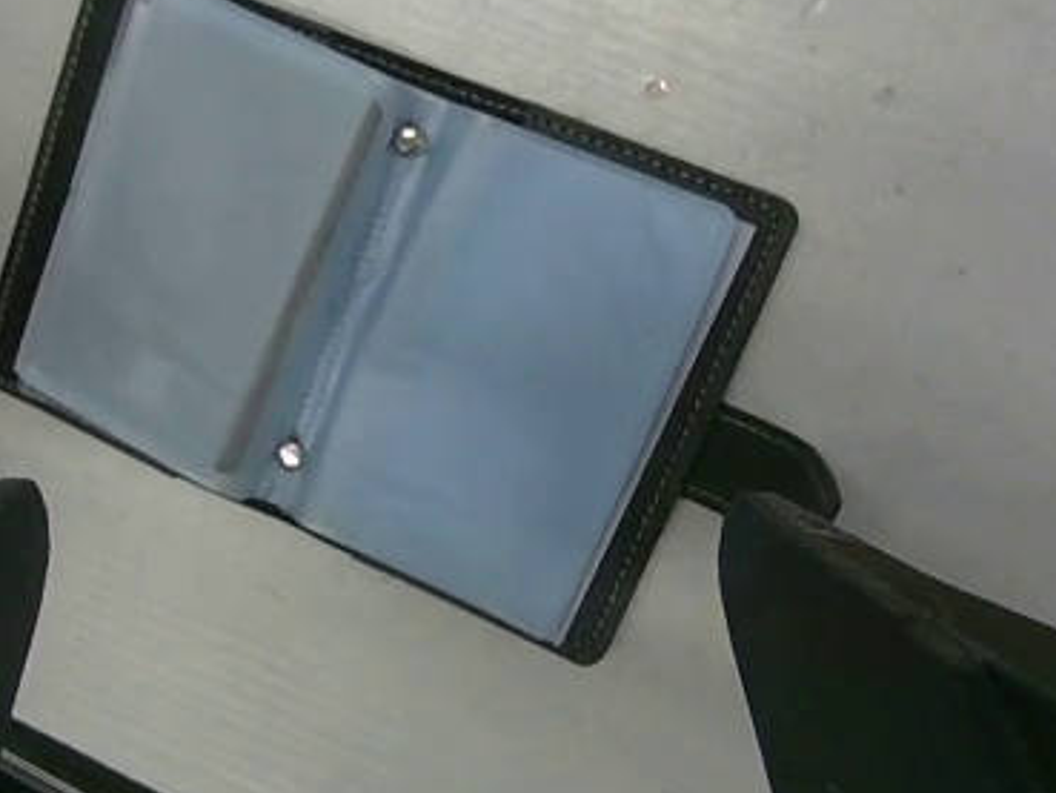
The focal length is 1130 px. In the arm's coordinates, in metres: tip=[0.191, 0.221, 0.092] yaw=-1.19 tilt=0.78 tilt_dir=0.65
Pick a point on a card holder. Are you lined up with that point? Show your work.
Card holder: at (419, 316)
Where the gripper would land, going straight down: (491, 404)
Error right in the image ≈ -0.014 m
Error up in the image ≈ 0.018 m
Image right, in the arm's axes = (cos(yaw), sin(yaw)) = (cos(-1.19), sin(-1.19)) = (0.372, -0.928)
Image up, in the arm's axes = (-sin(yaw), cos(yaw)) = (0.928, 0.372)
Move = error right × image right + error up × image up = -0.014 × (0.372, -0.928) + 0.018 × (0.928, 0.372) = (0.011, 0.020) m
Goal = tip + move = (0.191, 0.221) + (0.011, 0.020) = (0.202, 0.241) m
Length of the move = √(0.011² + 0.020²) = 0.023 m
Lined up (within 0.02 m)? 0.023 ≥ 0.02, so no
